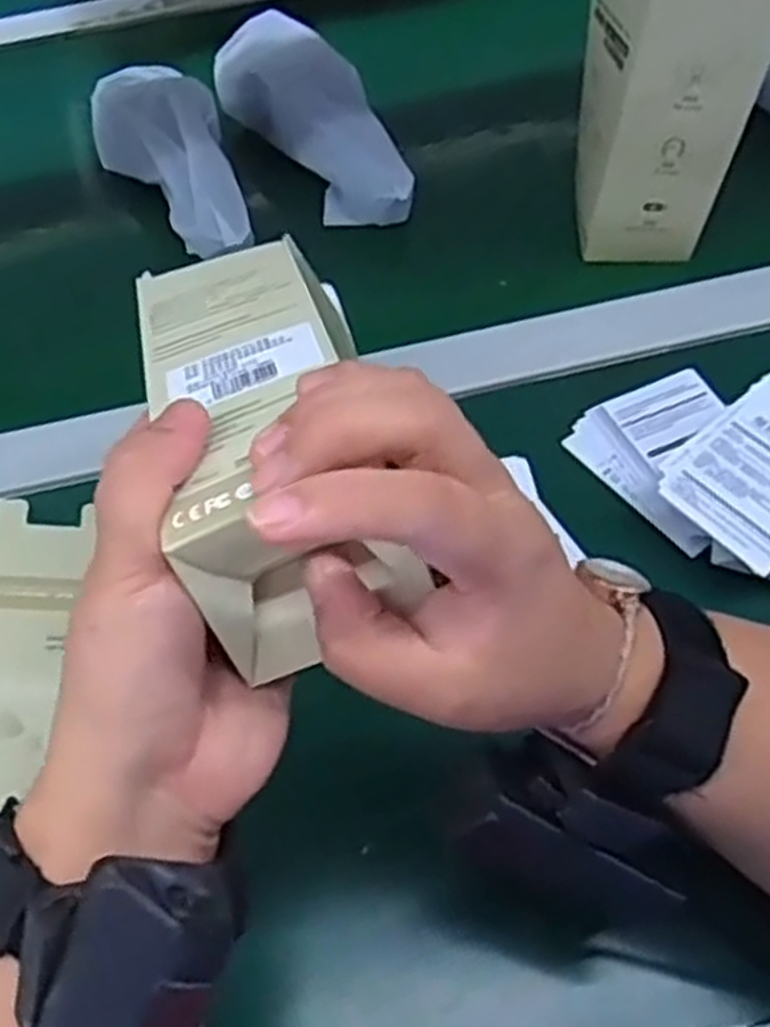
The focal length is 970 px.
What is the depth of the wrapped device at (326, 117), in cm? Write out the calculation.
Edge pixels: (236, 30), (407, 220)
Real size: about 17.0 cm
Size in the image = sqrt((407 - 236)^2 + (220 - 30)^2) = 256 px
Distance = focal length * real size / size in the image = 970 * 17.0 / 256 = 64.4 cm
